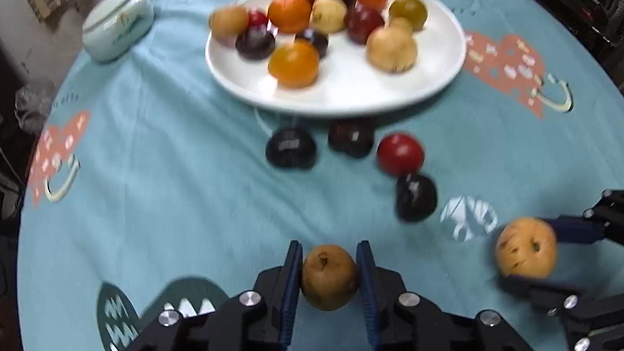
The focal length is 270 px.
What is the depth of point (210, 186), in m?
0.190
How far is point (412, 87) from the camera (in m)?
0.213
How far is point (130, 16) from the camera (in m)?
0.266
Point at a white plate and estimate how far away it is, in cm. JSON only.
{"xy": [354, 89], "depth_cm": 21.7}
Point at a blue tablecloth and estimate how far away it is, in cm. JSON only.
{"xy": [161, 181], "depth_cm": 19.4}
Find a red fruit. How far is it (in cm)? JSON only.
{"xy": [400, 153], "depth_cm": 17.0}
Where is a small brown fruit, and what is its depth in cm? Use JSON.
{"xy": [329, 277], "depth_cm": 10.4}
